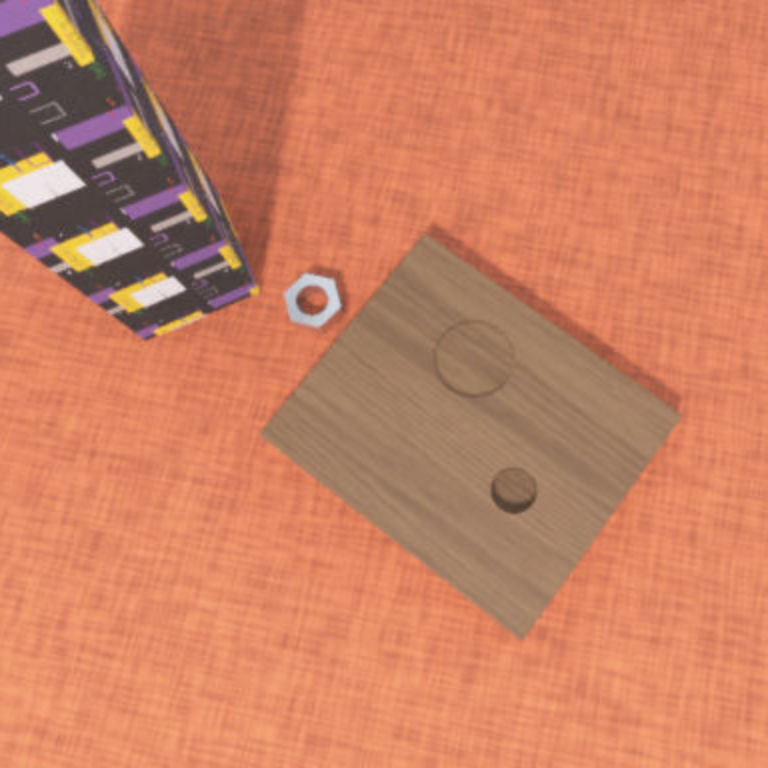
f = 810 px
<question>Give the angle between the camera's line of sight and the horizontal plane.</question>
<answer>75°</answer>
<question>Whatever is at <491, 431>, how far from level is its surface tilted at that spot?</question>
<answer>0°</answer>
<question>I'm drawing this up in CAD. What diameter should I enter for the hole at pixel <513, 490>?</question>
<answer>0.021m</answer>
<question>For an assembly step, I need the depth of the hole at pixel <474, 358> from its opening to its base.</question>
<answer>0.004m</answer>
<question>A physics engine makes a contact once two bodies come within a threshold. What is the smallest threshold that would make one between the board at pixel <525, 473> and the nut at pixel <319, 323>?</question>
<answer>0.010m</answer>
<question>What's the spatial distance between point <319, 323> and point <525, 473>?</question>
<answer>0.124m</answer>
